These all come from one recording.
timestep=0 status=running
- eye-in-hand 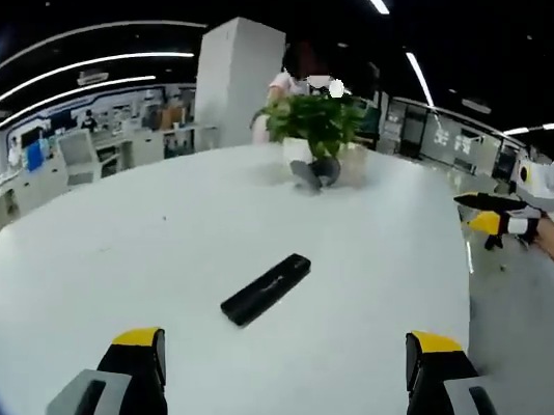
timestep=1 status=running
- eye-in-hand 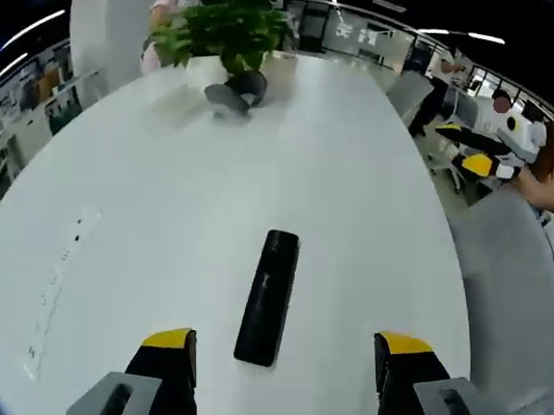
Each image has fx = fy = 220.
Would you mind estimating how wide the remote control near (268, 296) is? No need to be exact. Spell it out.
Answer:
four centimetres
